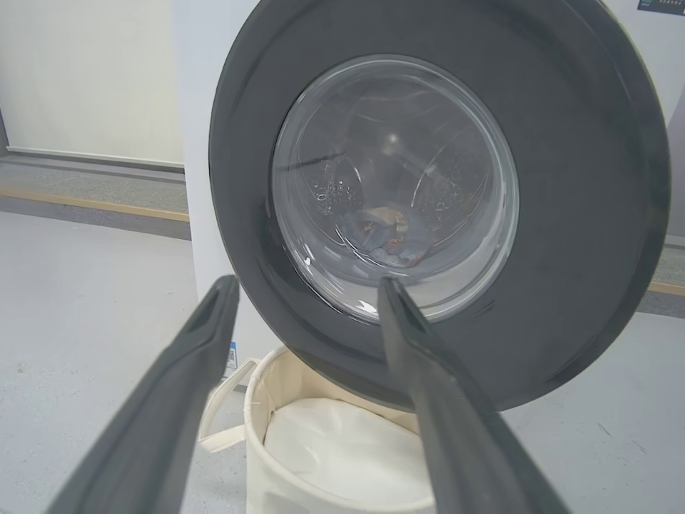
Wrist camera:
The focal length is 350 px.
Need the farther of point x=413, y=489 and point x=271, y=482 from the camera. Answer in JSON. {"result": "point x=413, y=489"}
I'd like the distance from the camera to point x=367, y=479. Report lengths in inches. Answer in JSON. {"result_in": 19.7}
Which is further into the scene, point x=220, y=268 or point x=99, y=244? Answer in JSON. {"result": "point x=99, y=244"}
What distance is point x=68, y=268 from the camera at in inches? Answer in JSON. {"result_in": 40.9}
